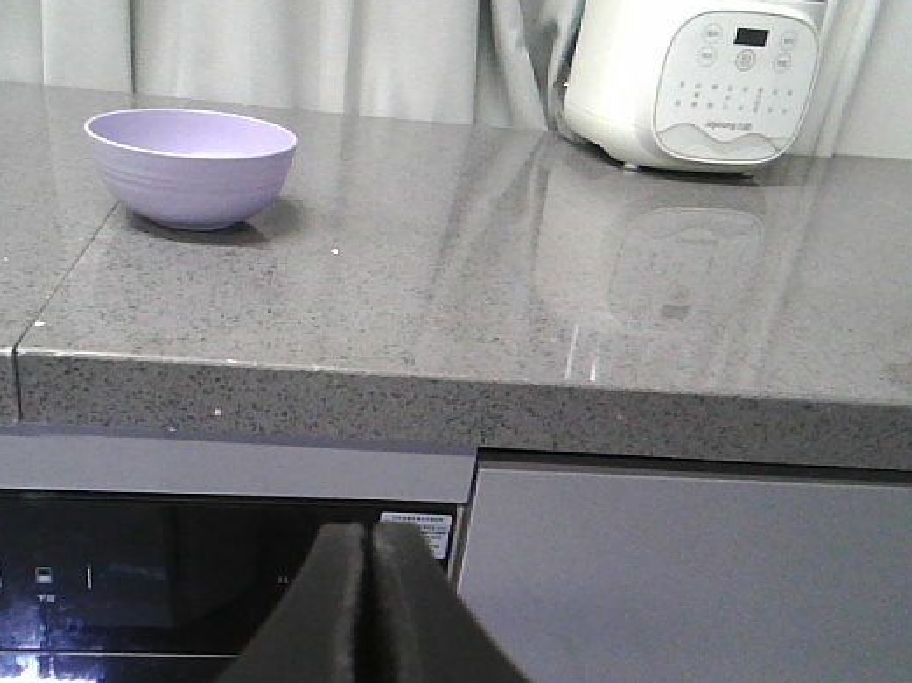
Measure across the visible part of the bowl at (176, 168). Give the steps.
True size ≈ 11.6 cm
Endpoints: (96, 163), (286, 176)
Size in the image = √((286 − 96)² + (176 − 163)²) = 190 px
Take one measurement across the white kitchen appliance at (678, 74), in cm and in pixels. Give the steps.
True size ≈ 23.1 cm
Endpoints: (569, 74), (814, 74)
Size in the image = 814 − 569 = 245 px
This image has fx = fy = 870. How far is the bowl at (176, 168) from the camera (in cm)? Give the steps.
Distance from the camera = focal length × true size ÷ size in the image = 870 × 11.6 ÷ 190 = 53.1 cm
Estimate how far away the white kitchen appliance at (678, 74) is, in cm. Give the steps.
Distance from the camera = focal length × true size ÷ size in the image = 870 × 23.1 ÷ 245 = 82.0 cm
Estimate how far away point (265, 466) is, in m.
0.455
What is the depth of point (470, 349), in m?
0.450
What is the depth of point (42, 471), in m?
0.447
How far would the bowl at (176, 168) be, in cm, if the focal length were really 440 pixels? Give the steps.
Distance from the camera = focal length × true size ÷ size in the image = 440 × 11.6 ÷ 190 = 26.9 cm
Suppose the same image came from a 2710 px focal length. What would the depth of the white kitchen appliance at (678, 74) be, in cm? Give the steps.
Distance from the camera = focal length × true size ÷ size in the image = 2710 × 23.1 ÷ 245 = 255.5 cm
